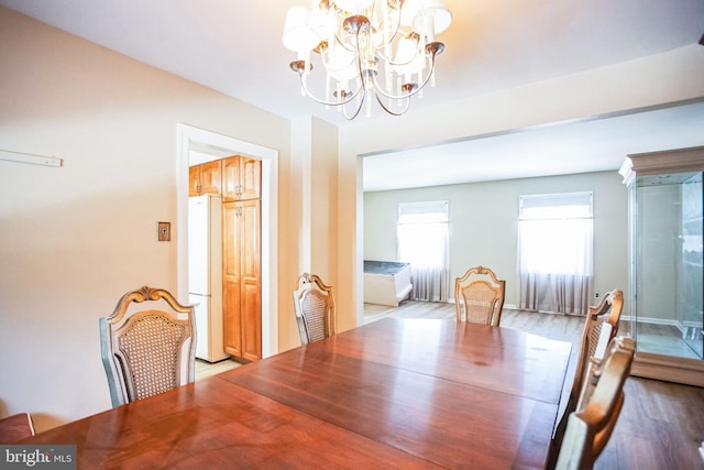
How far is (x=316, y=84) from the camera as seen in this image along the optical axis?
2549 mm

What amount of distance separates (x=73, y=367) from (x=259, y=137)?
2.13m

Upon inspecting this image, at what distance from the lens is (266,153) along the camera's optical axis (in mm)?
3137

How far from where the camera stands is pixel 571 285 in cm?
597

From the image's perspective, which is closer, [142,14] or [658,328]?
[142,14]

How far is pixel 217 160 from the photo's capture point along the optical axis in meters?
3.90

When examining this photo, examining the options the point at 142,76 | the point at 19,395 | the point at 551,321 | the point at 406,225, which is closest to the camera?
the point at 19,395

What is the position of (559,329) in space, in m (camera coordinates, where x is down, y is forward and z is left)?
(1.41, 5.09, -3.10)

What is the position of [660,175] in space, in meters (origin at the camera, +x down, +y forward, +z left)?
(-0.58, 3.35, -3.03)

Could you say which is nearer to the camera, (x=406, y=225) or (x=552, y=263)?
(x=552, y=263)

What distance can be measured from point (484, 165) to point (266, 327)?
406 cm

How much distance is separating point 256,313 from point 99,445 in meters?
2.56

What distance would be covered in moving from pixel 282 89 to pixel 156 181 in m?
1.15

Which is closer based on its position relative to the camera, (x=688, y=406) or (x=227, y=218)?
(x=688, y=406)

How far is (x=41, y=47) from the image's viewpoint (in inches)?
72.3

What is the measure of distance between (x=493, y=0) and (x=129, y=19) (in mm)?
1875

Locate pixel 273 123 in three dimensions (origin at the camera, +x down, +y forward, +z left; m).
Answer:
(-1.04, 3.21, 0.74)

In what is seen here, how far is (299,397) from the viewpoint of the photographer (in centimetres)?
118

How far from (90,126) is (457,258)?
638 centimetres

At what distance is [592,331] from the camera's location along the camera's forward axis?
4.41ft

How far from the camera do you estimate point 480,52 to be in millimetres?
2119

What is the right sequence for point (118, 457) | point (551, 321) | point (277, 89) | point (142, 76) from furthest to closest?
1. point (551, 321)
2. point (277, 89)
3. point (142, 76)
4. point (118, 457)

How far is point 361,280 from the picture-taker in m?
3.53
